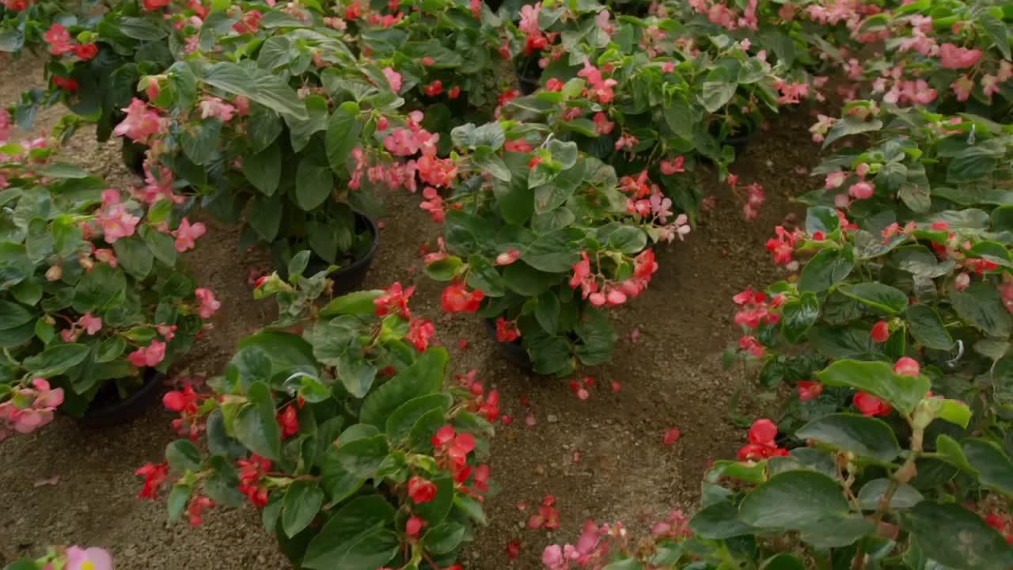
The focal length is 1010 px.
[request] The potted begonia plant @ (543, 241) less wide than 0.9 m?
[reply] yes
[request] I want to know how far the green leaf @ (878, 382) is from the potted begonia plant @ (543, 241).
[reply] 0.63 m
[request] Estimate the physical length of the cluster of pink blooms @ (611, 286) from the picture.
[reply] 0.13 m
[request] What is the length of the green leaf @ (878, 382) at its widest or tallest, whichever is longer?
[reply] 0.12 m
